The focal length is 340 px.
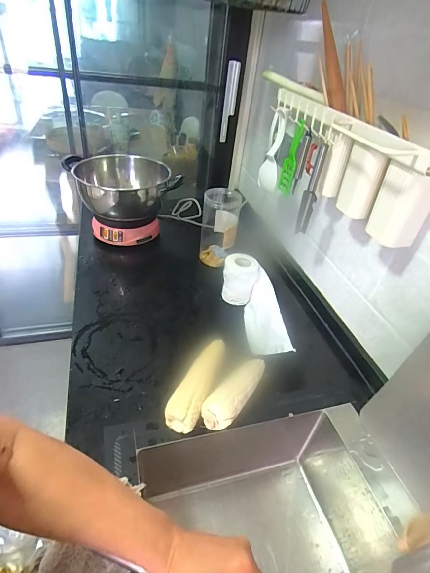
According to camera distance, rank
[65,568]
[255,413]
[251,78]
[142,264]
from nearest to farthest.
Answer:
[65,568], [255,413], [142,264], [251,78]

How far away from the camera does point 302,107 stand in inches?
27.27

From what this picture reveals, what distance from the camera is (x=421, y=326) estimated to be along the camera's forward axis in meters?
0.568

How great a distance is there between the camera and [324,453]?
2.446 feet

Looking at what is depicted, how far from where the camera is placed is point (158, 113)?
1.291 m

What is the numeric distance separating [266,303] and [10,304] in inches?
58.30

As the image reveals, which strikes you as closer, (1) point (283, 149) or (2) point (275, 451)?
(2) point (275, 451)

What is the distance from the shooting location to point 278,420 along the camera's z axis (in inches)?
23.62

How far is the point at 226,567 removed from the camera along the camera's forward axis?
293mm

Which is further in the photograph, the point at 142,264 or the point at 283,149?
the point at 142,264

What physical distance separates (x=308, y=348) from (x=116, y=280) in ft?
1.680

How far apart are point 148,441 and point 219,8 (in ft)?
3.958

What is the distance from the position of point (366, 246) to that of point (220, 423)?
1.447ft

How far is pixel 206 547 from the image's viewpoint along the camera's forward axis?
30.8 centimetres

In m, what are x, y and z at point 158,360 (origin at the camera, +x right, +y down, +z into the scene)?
(-0.115, 0.151, 0.686)

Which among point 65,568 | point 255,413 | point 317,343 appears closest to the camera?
point 65,568

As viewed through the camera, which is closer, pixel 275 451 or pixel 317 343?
pixel 275 451

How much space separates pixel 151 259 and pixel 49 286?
1.097 m

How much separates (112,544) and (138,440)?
10.04 inches

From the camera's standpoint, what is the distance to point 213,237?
0.997m

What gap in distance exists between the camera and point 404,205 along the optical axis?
1.668 feet

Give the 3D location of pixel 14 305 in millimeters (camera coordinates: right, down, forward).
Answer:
(-1016, 96, 1700)

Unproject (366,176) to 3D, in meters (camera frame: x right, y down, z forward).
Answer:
(0.255, -0.185, 0.565)
